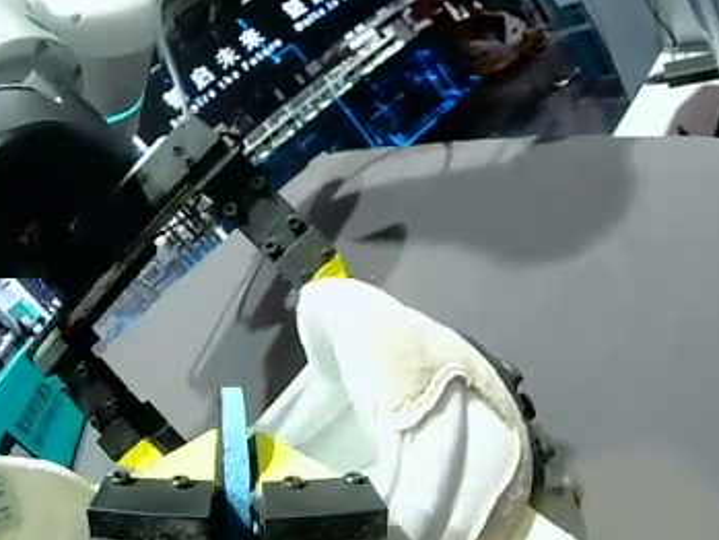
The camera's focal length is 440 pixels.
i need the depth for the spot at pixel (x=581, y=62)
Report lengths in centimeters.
209
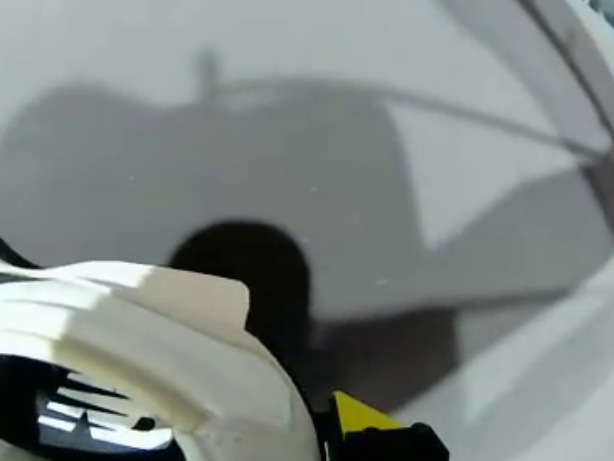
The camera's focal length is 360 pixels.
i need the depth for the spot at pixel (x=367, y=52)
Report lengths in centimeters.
19
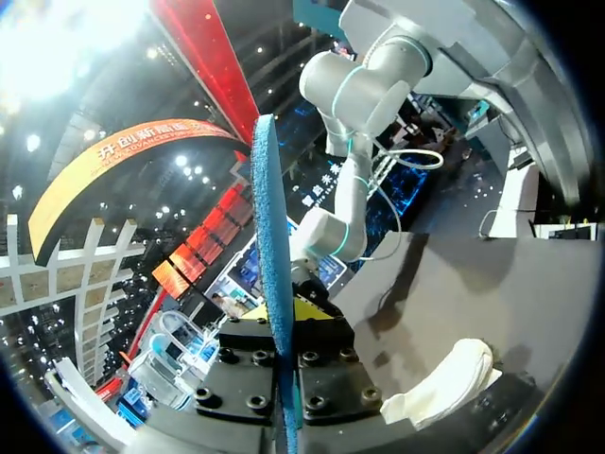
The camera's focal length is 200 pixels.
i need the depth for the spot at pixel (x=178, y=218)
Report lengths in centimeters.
581
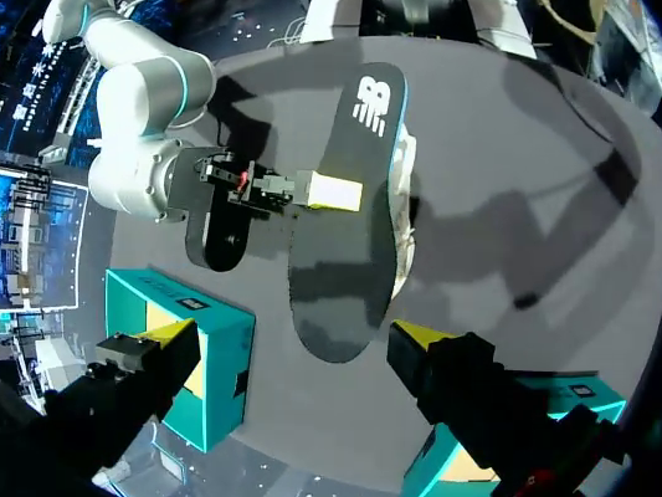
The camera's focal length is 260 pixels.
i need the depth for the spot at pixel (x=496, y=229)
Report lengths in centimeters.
37
